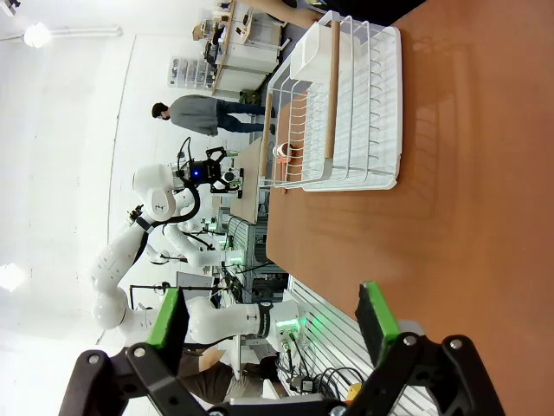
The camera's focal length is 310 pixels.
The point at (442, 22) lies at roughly 39 cm from the camera.
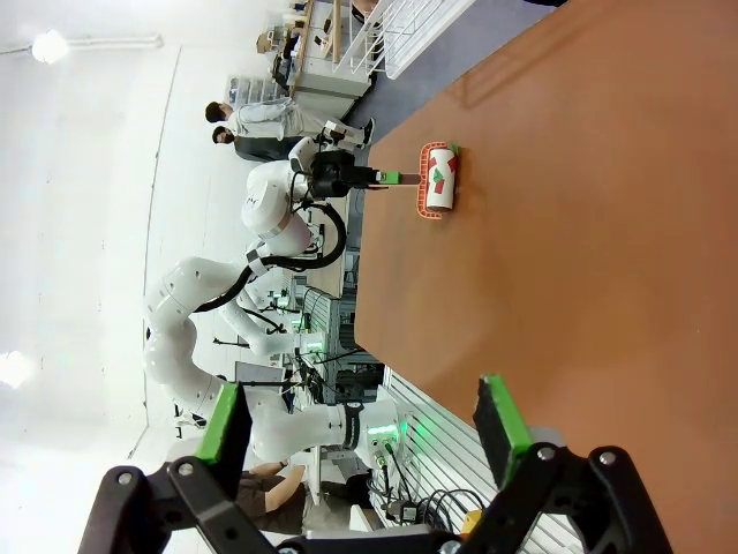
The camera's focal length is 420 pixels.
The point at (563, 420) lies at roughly 43 cm from the camera.
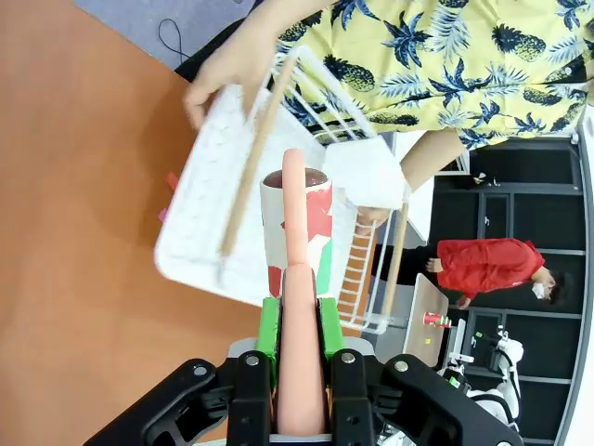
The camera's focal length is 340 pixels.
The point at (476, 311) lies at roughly 405 cm from the camera.
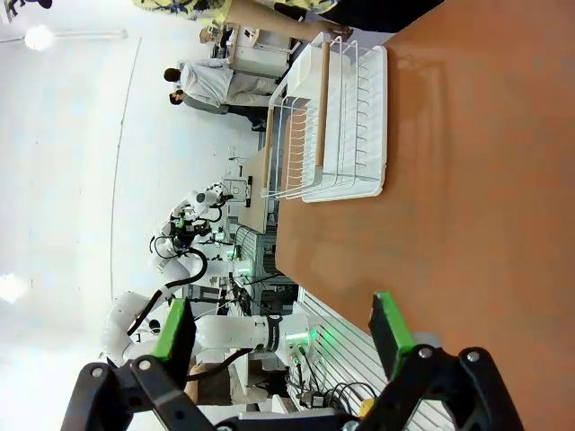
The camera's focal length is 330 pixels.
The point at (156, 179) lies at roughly 365 cm from the camera.
